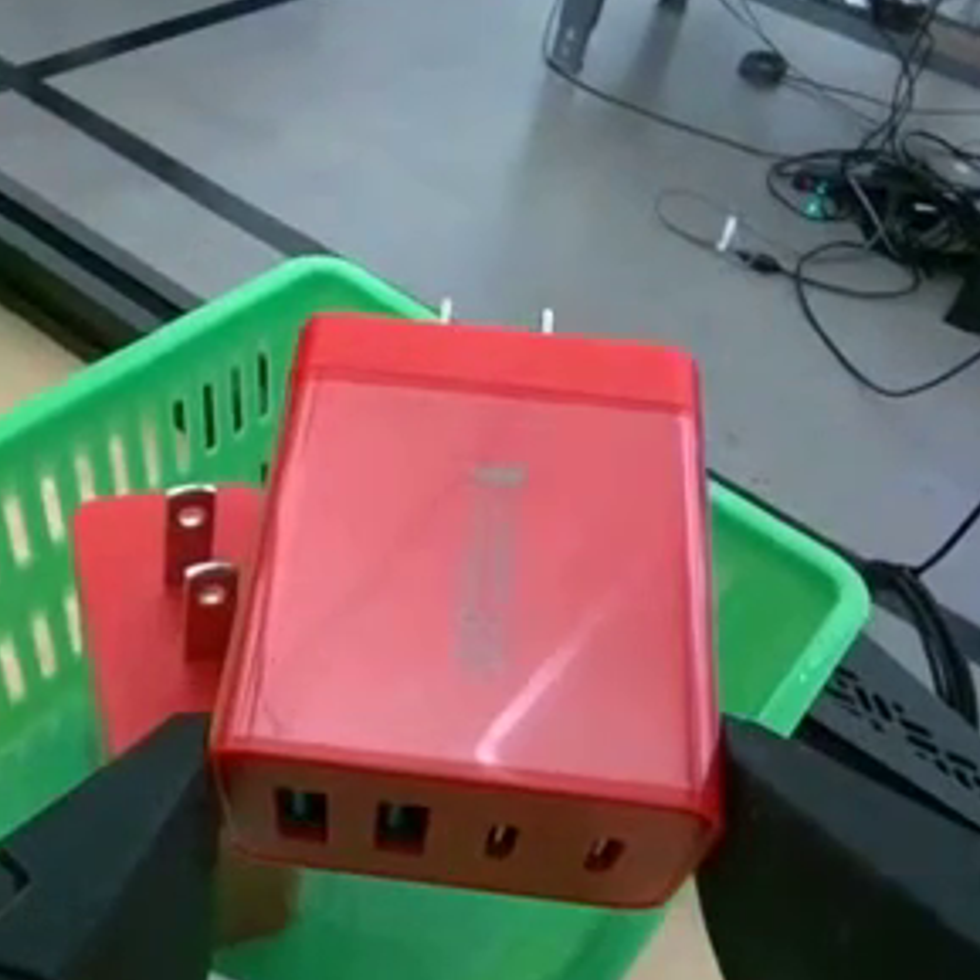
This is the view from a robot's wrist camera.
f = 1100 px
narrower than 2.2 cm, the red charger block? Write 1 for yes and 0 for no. 0
